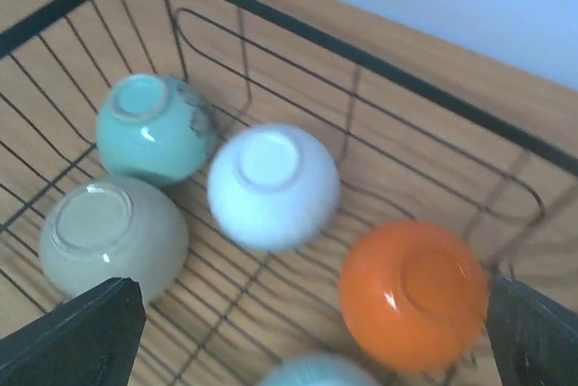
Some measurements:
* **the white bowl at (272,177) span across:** 11.1 cm.
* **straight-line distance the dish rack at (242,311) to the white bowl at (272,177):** 12.3 cm.
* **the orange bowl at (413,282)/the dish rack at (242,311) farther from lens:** The dish rack.
